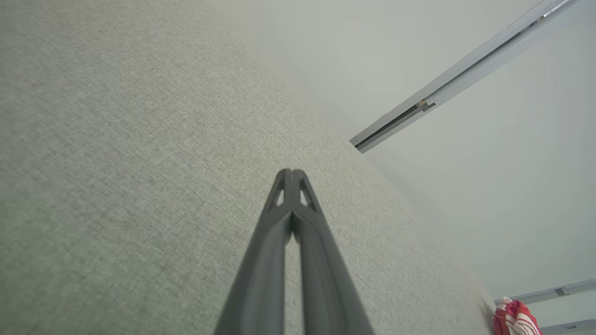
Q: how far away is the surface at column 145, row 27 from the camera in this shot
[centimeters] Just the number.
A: 21.6
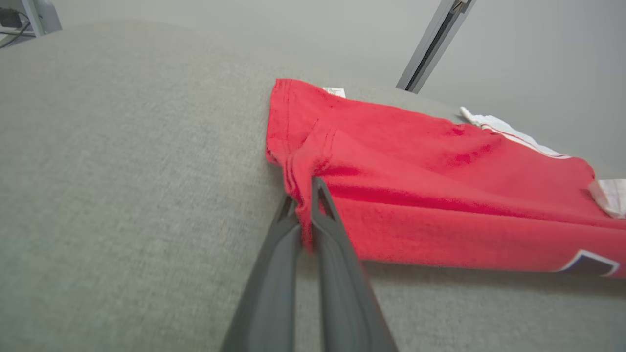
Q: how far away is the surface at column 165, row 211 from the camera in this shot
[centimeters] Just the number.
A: 13.2
